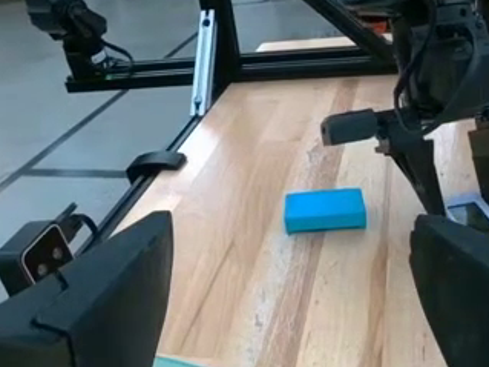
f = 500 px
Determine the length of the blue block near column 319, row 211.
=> It comes to about 0.060 meters.
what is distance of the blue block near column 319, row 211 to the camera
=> 0.383 meters.
